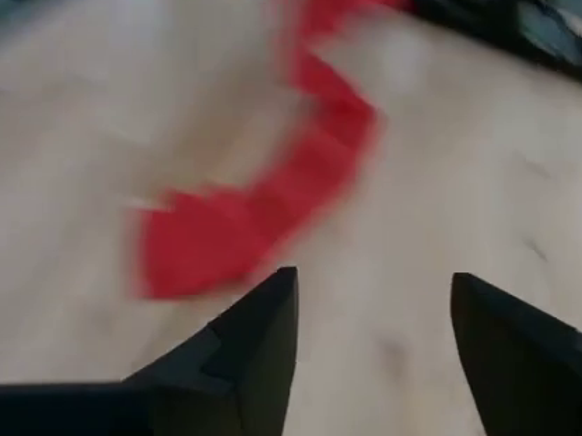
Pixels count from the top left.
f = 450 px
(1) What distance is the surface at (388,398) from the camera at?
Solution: Looks like 22.0 cm.
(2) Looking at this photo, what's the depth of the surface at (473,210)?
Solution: 31.3 cm or so.
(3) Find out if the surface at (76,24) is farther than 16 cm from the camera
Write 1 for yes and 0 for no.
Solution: 1
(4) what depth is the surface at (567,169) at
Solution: About 36.5 cm.
